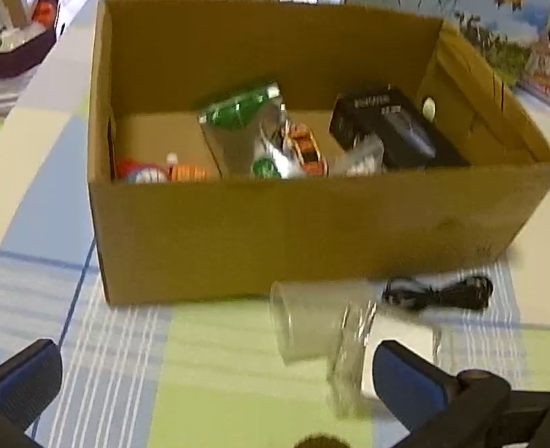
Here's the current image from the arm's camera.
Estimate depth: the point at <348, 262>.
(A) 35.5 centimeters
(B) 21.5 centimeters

A

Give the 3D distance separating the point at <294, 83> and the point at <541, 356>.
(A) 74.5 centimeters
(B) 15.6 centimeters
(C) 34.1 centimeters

C

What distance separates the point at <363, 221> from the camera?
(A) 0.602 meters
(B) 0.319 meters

B

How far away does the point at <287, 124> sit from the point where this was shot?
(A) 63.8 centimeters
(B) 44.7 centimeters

B

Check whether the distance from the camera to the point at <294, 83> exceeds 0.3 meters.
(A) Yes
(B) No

A

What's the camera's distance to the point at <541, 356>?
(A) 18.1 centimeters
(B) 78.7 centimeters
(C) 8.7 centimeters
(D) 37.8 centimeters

D

